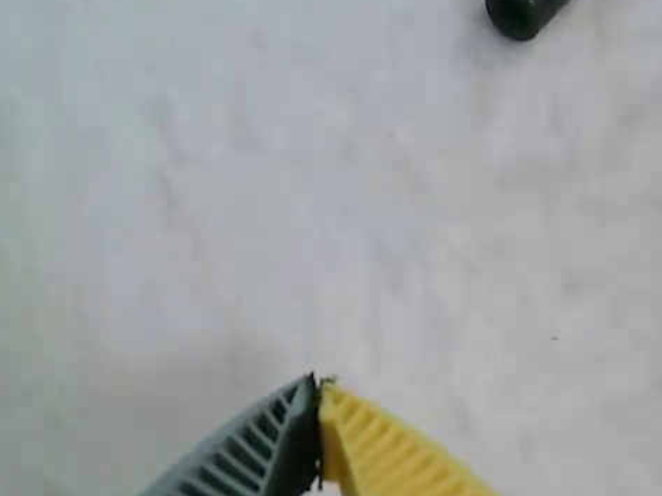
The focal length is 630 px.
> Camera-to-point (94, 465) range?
around 15.0 cm
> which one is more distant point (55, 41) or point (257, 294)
point (55, 41)
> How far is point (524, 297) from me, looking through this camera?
around 15.4 cm
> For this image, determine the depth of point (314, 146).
around 17.4 cm
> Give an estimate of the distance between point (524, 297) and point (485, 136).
around 4.5 cm
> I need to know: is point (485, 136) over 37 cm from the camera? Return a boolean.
false
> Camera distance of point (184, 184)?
around 17.4 cm
